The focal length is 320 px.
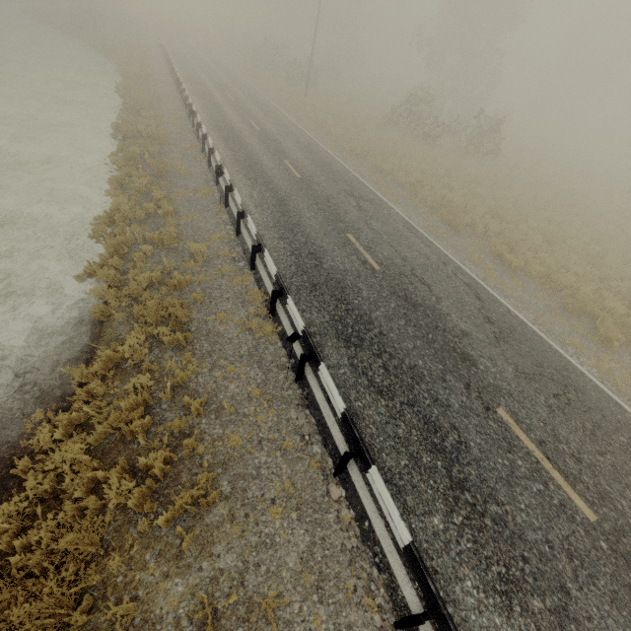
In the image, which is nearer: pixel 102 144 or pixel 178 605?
pixel 178 605

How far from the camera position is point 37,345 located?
22.1 ft

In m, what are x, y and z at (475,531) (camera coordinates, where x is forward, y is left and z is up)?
(5.00, -2.54, -3.43)

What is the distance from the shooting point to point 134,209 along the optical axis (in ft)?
33.2

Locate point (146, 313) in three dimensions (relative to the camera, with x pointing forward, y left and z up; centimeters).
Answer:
(748, 401, 6)

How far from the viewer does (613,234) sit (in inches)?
673

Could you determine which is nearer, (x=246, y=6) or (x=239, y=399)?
(x=239, y=399)

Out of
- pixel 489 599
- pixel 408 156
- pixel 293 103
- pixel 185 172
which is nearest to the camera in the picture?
pixel 489 599

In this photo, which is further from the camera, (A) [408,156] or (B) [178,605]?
(A) [408,156]

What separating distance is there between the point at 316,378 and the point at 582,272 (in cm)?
1275

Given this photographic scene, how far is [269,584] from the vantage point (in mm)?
4301

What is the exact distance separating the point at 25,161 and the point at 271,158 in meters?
10.4

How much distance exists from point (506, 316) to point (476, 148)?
74.9 ft

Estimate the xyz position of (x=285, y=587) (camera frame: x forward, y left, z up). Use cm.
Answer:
(430, 41, -371)

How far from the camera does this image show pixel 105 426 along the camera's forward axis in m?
5.38

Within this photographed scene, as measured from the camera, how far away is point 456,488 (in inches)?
215

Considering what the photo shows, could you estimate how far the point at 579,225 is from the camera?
1731cm

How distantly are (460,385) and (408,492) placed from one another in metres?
2.86

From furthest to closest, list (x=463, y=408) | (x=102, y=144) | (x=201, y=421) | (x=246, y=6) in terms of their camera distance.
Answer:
(x=246, y=6)
(x=102, y=144)
(x=463, y=408)
(x=201, y=421)

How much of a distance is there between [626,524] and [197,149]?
1956cm

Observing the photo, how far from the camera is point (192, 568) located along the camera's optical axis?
169 inches
